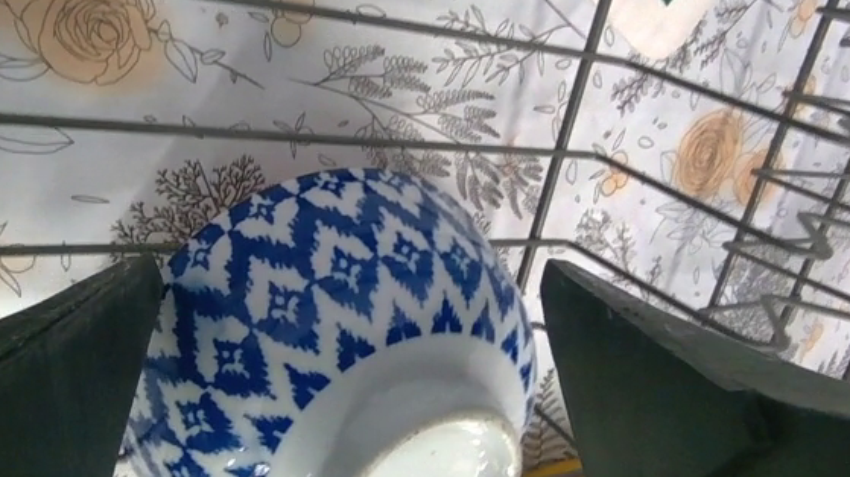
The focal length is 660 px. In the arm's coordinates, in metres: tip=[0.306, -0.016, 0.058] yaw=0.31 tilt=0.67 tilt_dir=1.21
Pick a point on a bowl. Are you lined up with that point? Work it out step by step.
Bowl: at (345, 333)
Where the gripper would land if lowered straight down: (346, 271)
Offset right in the picture ≈ -0.008 m
Offset up in the picture ≈ -0.004 m
Picture right, in the arm's axes = (cos(yaw), sin(yaw)) = (cos(0.31), sin(0.31)) = (0.952, 0.305)
Picture up, in the arm's axes = (-sin(yaw), cos(yaw)) = (-0.305, 0.952)
Move = offset right × picture right + offset up × picture up = -0.008 × (0.952, 0.305) + (-0.004) × (-0.305, 0.952) = (-0.006, -0.006) m
Target = tip + move = (0.306, -0.016) + (-0.006, -0.006) = (0.300, -0.022) m
Distance to move = √((-0.006)² + (-0.006)²) = 0.008 m
Lined up (within 0.02 m)? 0.008 < 0.02, so yes
